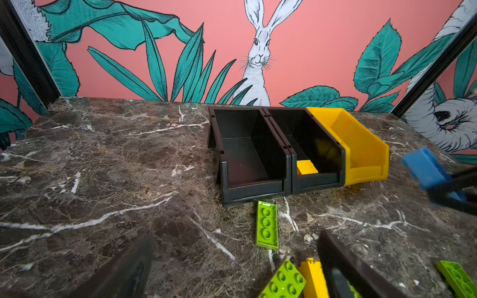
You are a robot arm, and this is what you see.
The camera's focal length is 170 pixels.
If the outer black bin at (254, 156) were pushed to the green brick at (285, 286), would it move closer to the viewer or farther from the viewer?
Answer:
closer
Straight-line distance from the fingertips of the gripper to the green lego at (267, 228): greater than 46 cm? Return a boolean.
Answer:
false
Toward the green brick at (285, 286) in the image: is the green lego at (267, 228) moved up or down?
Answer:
down
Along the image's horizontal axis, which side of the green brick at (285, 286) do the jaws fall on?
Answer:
left
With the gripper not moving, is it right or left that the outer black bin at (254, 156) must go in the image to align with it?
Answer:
left
